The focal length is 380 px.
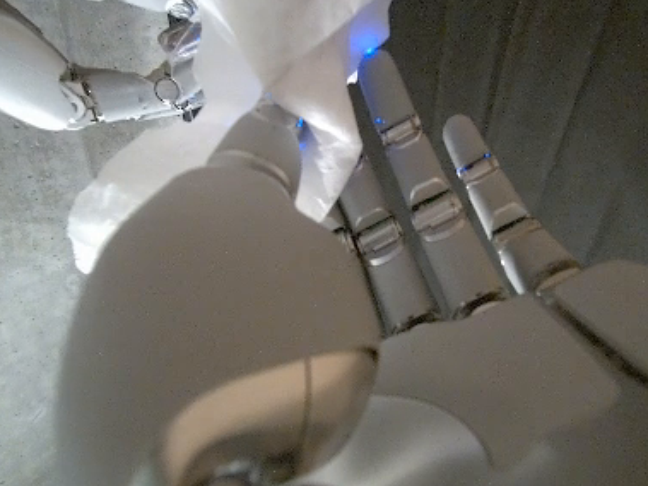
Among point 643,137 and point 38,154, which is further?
point 38,154

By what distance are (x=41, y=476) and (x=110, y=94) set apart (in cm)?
124.6

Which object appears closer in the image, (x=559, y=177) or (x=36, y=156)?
(x=559, y=177)

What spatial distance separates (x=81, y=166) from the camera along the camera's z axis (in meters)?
0.948

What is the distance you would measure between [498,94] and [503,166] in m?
0.097

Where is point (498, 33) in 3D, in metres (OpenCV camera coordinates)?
(0.242, -0.266, 0.495)

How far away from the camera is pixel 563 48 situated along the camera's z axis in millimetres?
451

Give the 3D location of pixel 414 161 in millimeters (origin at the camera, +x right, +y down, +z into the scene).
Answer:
(30, -24, 119)

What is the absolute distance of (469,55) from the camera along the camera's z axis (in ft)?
1.734

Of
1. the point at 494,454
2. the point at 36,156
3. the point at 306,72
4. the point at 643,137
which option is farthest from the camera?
the point at 36,156

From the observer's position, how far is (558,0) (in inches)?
17.29

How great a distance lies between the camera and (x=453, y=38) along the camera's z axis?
1.752 feet

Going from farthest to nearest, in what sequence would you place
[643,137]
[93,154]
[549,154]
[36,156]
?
[93,154]
[36,156]
[549,154]
[643,137]

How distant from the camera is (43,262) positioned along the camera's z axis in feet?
3.017

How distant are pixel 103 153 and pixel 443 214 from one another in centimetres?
105.5

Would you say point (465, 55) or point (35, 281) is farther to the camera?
point (35, 281)

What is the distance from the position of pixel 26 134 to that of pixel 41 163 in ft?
0.191

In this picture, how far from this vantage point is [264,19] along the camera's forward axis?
10.4cm

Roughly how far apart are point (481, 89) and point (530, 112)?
78 millimetres

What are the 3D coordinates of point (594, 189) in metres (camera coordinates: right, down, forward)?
(0.372, -0.068, 0.480)

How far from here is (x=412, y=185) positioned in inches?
4.61

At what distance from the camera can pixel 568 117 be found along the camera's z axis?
0.472 m

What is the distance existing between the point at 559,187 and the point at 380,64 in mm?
498
